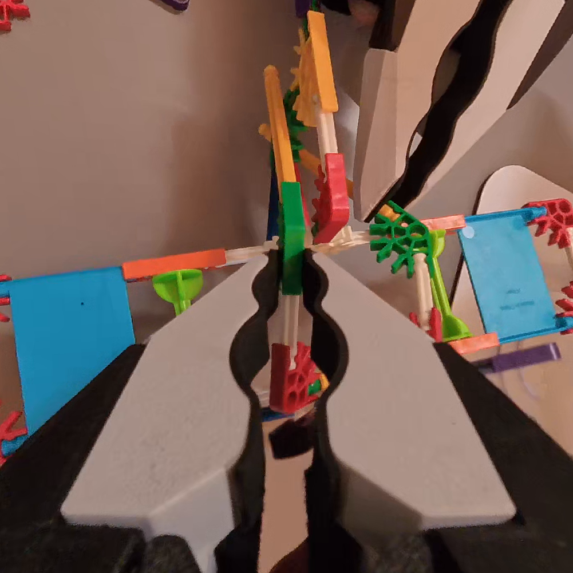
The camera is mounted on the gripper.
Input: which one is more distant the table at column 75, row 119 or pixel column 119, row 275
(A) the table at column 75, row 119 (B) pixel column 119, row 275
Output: A
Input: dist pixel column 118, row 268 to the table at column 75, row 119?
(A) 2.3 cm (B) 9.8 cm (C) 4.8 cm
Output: B
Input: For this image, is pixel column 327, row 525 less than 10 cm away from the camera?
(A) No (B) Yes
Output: A
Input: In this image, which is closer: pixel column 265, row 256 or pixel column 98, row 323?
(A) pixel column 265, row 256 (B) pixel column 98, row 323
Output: A
